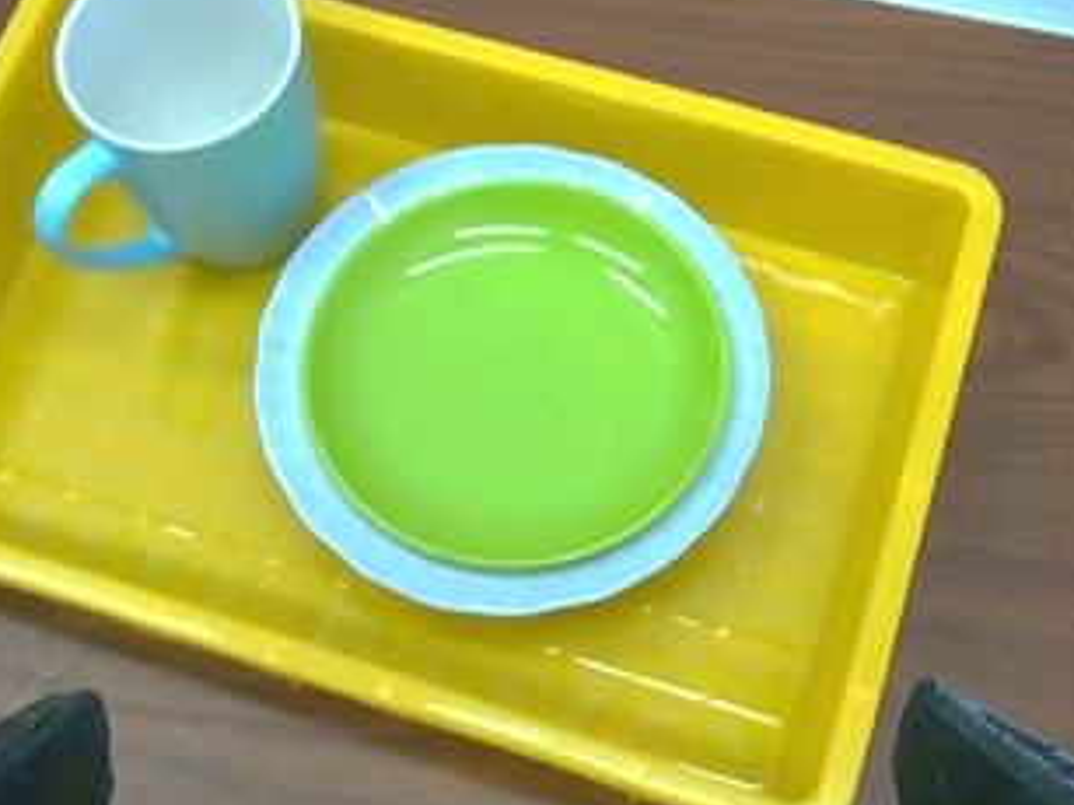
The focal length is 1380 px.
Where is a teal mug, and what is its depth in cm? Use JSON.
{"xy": [183, 68], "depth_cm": 47.2}
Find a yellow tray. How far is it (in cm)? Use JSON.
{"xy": [29, 425], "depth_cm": 52.9}
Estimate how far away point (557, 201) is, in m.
0.507
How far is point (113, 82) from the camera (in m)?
0.467
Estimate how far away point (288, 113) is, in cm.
46.4
